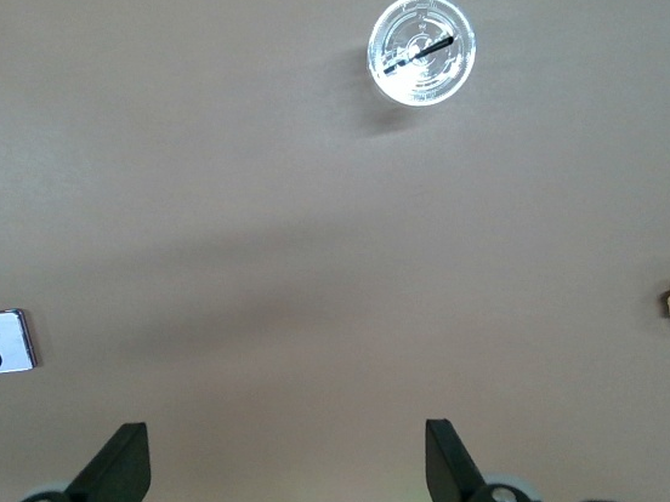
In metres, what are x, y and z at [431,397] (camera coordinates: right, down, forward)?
(0.133, 0.203, 0.653)

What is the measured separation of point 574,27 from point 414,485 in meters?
0.64

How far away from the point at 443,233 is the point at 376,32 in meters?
0.27

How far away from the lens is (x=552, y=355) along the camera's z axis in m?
0.64

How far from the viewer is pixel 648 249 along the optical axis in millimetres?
613

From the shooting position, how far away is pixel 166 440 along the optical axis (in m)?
0.67

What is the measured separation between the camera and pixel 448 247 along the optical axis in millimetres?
612

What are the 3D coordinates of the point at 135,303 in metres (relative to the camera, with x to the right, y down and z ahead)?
(-0.271, 0.072, 0.625)

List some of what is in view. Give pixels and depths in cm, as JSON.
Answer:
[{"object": "phone", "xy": [1, 342], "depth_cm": 61.6}]

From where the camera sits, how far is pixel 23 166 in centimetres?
58.8

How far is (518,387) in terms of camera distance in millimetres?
651

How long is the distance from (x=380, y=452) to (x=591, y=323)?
1.115 feet

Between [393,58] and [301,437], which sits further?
[301,437]

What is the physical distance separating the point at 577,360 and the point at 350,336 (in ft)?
1.02

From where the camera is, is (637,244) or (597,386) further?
(597,386)

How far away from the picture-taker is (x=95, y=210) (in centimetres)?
60.0

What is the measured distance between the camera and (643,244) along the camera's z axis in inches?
24.08

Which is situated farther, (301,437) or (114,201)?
(301,437)
